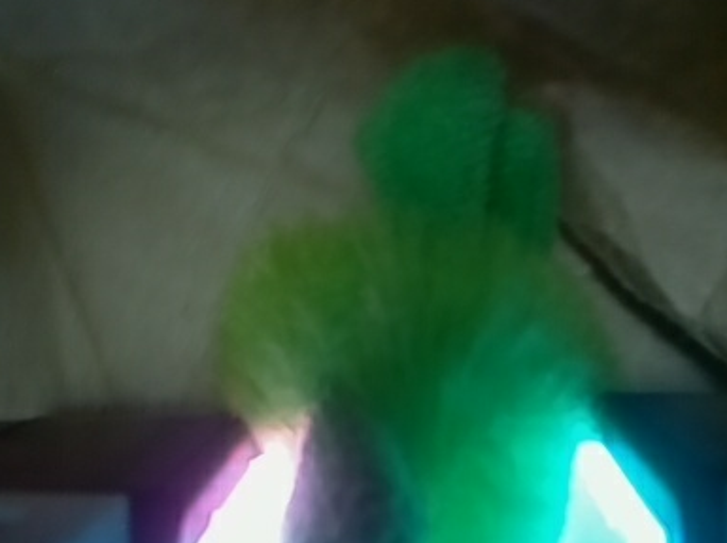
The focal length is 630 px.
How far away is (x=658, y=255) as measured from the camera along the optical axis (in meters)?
0.071

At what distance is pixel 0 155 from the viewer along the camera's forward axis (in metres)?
0.075

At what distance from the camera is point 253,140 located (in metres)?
0.077

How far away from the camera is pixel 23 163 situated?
7.5cm

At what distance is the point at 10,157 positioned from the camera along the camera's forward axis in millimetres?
75

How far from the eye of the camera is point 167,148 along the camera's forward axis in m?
0.077

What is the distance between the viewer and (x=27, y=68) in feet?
0.242

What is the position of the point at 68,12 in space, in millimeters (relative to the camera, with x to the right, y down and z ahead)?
(-35, -30, 71)

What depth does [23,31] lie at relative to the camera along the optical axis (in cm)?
7.2

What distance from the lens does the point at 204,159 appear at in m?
0.078

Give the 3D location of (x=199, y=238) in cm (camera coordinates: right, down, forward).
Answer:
(-2.0, -0.4, 7.8)
